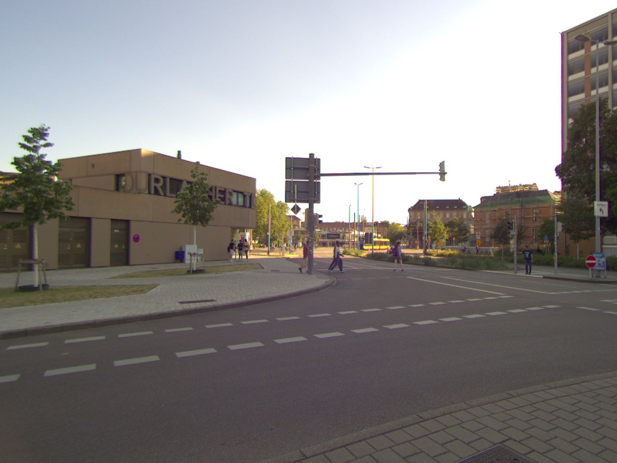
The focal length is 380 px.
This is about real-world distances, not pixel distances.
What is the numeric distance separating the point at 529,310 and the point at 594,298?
365 centimetres

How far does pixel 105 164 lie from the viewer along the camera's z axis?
28080 millimetres

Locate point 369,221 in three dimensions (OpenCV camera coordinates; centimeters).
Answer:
(1222, -196, 7625)

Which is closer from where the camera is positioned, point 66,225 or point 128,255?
point 66,225

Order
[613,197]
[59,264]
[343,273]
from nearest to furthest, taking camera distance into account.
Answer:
1. [343,273]
2. [59,264]
3. [613,197]

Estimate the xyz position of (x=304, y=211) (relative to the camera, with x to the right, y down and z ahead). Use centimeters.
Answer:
(-17, -103, 2074)

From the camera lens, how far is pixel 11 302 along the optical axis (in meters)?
10.4

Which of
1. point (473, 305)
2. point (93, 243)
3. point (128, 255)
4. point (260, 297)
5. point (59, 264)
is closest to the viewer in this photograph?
point (473, 305)

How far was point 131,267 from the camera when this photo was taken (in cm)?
2234

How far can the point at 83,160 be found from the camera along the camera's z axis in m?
29.2

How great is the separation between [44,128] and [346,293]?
1263 centimetres

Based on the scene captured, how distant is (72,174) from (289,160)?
739 inches

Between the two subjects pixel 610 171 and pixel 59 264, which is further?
pixel 610 171

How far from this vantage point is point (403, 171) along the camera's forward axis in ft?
71.2

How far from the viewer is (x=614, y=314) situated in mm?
7488

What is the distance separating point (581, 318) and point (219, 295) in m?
8.37

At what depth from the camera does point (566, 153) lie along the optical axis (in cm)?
3762

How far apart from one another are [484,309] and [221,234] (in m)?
27.9

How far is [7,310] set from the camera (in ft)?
28.5

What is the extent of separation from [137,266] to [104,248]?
300cm

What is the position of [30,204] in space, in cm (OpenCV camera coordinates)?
(-997, -93, 1461)

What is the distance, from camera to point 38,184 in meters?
14.1

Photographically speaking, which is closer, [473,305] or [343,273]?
[473,305]
